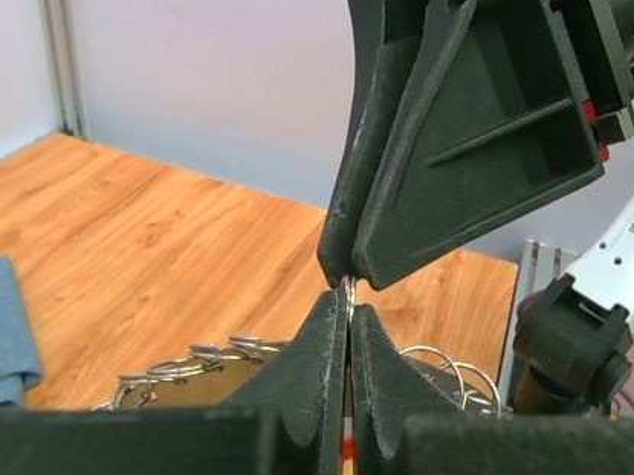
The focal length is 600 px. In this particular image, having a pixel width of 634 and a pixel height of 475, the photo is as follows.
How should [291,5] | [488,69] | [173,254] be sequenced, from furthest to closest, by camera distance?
1. [291,5]
2. [173,254]
3. [488,69]

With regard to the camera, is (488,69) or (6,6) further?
(6,6)

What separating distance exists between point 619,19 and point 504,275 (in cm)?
57.3

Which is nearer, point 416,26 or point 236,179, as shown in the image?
point 416,26

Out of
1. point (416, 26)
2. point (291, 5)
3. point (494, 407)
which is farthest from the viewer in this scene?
point (291, 5)

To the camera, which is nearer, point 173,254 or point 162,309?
point 162,309

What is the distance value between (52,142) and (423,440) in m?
0.97

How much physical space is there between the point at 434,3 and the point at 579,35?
0.04 meters

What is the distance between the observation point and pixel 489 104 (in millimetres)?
160

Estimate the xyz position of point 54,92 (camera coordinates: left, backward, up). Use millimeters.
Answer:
(404, -940, 224)

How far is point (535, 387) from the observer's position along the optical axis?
0.49 m

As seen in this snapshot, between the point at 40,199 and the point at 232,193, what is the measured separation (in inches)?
9.56

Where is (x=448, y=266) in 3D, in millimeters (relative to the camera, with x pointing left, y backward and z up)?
(-163, -733, -36)

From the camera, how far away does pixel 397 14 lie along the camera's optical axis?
0.620 ft

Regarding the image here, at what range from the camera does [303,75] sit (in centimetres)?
79.8

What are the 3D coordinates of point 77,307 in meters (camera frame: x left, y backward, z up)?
(0.243, -0.618, -0.071)

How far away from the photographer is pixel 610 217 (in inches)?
29.25

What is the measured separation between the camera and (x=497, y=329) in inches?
25.44

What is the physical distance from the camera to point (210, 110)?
0.88 meters

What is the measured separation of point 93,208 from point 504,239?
1.786ft

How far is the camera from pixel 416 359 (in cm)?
59.5

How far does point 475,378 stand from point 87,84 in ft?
2.38

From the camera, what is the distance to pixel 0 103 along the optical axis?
853mm
